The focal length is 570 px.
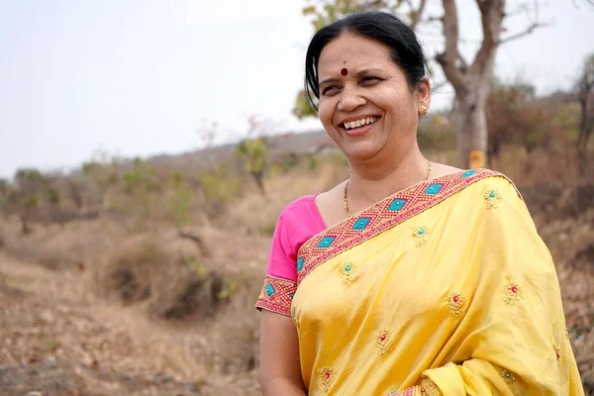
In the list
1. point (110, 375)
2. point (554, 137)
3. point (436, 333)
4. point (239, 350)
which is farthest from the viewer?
point (554, 137)

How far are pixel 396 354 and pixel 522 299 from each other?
35 centimetres

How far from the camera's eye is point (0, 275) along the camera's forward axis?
8180mm

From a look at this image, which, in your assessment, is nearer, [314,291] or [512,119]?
[314,291]

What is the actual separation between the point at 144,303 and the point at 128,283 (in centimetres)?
86

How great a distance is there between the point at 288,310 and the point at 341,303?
0.65ft

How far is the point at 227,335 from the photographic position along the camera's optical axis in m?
6.03

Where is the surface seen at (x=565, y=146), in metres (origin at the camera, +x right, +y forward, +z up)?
(4.66, 9.89, 0.90)

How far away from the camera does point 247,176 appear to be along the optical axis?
18.3m

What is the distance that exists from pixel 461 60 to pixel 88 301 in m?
5.71

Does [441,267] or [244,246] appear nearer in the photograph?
[441,267]

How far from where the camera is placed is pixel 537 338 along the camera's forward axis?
1.39m

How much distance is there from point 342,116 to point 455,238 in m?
0.47

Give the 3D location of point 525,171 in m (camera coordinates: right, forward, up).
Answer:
(3.97, 9.92, 0.46)

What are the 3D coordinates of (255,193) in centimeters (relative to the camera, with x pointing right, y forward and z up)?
(-118, 1641, 13)

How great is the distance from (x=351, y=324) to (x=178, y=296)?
22.8 feet

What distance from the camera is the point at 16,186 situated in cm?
1998

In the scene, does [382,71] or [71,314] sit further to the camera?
[71,314]

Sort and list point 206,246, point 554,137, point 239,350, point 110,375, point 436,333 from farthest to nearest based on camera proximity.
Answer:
point 554,137
point 206,246
point 239,350
point 110,375
point 436,333

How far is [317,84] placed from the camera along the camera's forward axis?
1.85m

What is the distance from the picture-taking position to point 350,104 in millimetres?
1614

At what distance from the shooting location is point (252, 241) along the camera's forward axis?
397 inches

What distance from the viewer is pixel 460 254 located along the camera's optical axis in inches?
59.0
